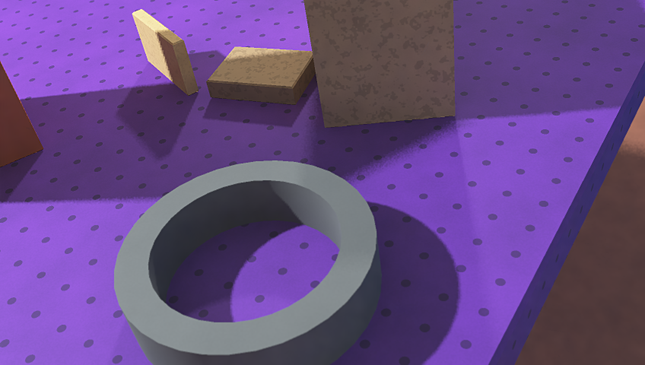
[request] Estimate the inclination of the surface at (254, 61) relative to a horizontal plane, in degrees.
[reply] Approximately 0°.
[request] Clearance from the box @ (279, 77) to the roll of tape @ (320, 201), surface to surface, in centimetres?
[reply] Approximately 7.7 cm.
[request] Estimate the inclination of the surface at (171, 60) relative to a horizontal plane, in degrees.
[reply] Approximately 90°.
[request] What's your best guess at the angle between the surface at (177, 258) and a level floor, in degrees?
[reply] Approximately 90°.
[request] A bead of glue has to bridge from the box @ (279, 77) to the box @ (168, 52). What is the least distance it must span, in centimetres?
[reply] Approximately 1.0 cm.
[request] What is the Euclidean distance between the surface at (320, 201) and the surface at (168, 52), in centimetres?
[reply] Approximately 16.1 cm.
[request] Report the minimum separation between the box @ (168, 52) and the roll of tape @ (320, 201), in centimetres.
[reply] Approximately 10.7 cm.
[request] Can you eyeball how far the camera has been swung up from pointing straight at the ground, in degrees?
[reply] Approximately 50°.
